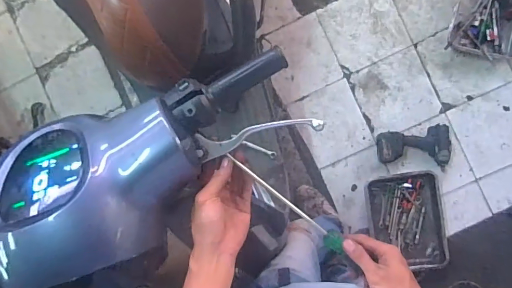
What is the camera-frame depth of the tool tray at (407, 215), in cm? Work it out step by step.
Edges: (401, 173), (415, 272)
Actual size across the line of sight ≈ 40.0 cm
Apparent size = √((415 − 401)² + (272 − 173)²) = 100 px
Focal length ≈ 360 px
Distance from the camera = focal length × actual size ÷ apparent size = 360 × 40.0 ÷ 100 = 144.0 cm
